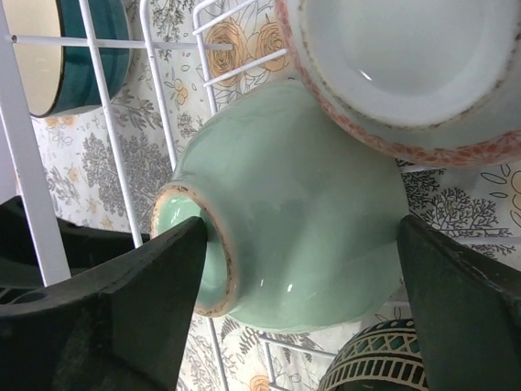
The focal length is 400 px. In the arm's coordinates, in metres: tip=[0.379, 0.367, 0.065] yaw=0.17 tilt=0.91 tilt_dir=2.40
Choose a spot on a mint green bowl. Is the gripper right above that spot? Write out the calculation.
Mint green bowl: pixel (293, 191)
Spot straight below the gripper: (301, 224)
Error right in the image: about 0.010 m, ignoring height (the point only appears left of the landing spot because of the viewpoint)
Error up in the image: about 0.018 m
Image right, in the arm's axes = (cos(yaw), sin(yaw)) = (cos(0.17), sin(0.17)) = (0.986, 0.169)
Image up, in the arm's axes = (-sin(yaw), cos(yaw)) = (-0.169, 0.986)
Move = error right * image right + error up * image up = 0.010 * (0.986, 0.169) + 0.018 * (-0.169, 0.986) = (0.007, 0.019) m
Goal = tip + move = (0.379, 0.367) + (0.007, 0.019) = (0.386, 0.386) m
Distance to move = sqrt(0.007^2 + 0.019^2) = 0.02025 m
Lined up (within 0.02 m)? 0.02025 >= 0.02, so no
